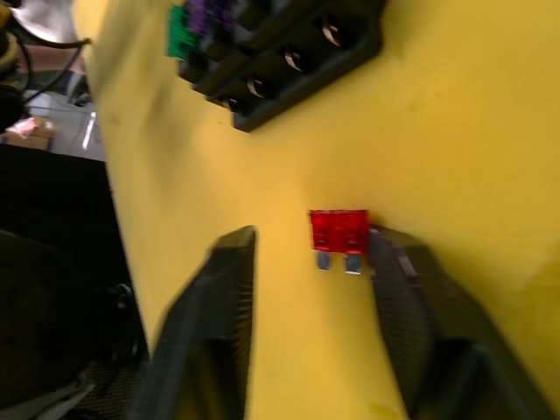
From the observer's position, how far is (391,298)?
7.7 cm

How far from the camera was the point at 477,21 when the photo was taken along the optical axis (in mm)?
82

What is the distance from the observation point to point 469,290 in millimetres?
80

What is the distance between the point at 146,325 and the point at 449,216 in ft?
0.572

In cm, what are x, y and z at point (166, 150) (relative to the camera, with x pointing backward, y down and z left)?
(-19.8, -3.4, 6.7)

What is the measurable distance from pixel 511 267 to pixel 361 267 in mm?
37

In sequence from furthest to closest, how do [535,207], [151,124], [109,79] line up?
1. [109,79]
2. [151,124]
3. [535,207]

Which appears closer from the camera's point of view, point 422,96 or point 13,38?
point 422,96

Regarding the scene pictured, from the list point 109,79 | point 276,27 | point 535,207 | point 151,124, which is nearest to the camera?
point 535,207

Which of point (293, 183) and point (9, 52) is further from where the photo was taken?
point (9, 52)

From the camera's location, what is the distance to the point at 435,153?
0.088 metres

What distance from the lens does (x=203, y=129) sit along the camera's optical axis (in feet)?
0.561

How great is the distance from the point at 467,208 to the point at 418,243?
1.5 centimetres

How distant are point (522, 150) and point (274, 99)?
81 mm

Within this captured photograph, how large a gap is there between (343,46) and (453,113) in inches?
1.53

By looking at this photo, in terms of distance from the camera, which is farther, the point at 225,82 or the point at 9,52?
the point at 9,52

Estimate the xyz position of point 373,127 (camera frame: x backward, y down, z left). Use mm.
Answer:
(-102, -24, -27)

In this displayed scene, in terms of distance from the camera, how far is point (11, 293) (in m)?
0.262

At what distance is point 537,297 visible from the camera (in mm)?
71

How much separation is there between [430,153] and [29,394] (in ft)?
0.959

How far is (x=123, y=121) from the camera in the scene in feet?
0.833

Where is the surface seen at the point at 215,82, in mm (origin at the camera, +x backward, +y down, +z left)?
(-126, -46, 25)

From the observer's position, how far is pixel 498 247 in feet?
0.251
